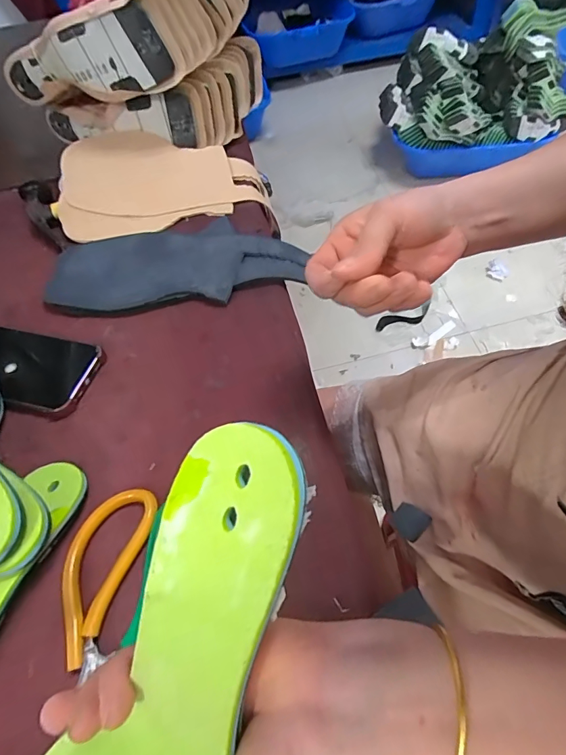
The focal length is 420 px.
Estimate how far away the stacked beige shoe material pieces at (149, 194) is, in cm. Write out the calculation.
Opposite edges: (52, 207), (263, 179)
Real size ≈ 27.0 cm
Size in the image = √((263 - 52)² + (207 - 179)²) = 213 px
Distance from the camera = focal length × real size / size in the image = 420 × 27.0 / 213 = 53.2 cm
